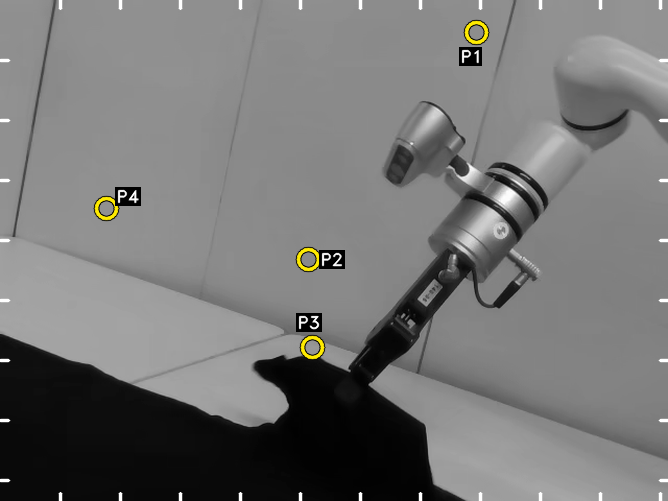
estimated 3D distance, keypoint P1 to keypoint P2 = 39.0 cm
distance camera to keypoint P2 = 94.8 cm
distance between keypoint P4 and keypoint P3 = 43.6 cm
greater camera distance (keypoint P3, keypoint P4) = keypoint P4
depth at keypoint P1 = 85.6 cm
